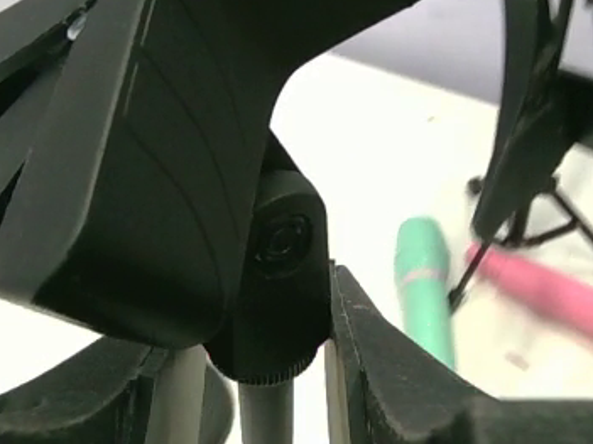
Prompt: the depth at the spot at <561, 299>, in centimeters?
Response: I'd say 51.7 centimeters.

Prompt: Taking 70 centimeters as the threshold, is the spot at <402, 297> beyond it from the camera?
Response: no

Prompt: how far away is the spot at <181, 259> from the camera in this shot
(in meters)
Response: Roughly 0.076 meters.

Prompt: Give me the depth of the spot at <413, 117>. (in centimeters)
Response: Close to 75.1 centimeters.

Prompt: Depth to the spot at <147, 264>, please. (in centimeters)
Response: It's 7.1 centimeters away.

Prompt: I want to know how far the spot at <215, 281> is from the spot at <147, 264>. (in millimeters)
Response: Around 13 millimeters, point to point.

